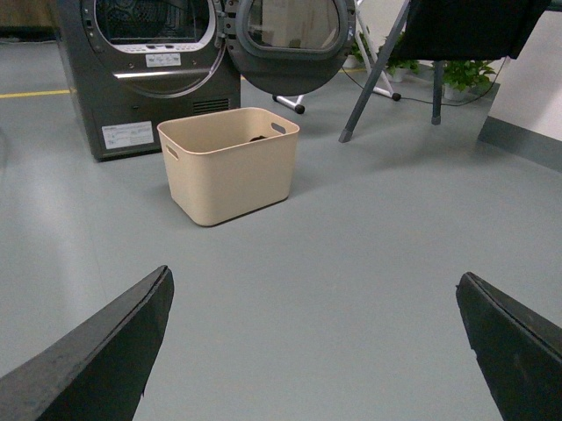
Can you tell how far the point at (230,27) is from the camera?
1.26 m
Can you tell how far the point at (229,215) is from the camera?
1.04 m
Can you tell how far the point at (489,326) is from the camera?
0.09 m
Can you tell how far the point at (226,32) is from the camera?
1.26 m
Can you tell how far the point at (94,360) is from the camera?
0.06 m
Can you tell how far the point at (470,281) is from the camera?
0.10 m
